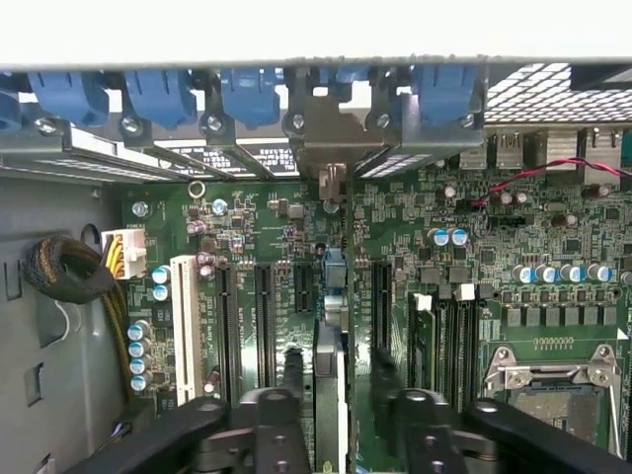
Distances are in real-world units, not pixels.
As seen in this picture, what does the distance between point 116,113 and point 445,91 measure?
7.6 centimetres

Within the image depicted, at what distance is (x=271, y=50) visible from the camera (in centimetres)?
5.3

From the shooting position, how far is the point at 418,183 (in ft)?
0.666

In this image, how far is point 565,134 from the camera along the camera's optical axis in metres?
0.174

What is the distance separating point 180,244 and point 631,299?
24.5cm

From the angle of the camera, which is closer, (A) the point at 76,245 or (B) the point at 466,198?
(A) the point at 76,245

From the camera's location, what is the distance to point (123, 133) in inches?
3.68

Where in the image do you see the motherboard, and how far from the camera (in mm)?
(553, 256), 207 mm

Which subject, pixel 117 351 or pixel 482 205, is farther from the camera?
pixel 117 351

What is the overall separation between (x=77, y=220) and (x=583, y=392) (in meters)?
0.274

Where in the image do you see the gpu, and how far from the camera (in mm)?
(332,374), 137 mm

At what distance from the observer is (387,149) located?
0.354 feet

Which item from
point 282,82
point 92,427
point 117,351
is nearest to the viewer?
point 282,82

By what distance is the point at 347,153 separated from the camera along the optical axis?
0.106 meters

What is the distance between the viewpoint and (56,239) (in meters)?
0.152

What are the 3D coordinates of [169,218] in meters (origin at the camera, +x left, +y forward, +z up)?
(0.076, 0.203, 0.012)

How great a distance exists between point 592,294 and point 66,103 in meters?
0.245

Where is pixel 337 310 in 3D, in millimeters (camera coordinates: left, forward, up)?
(-8, 144, -26)

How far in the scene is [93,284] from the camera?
156 mm
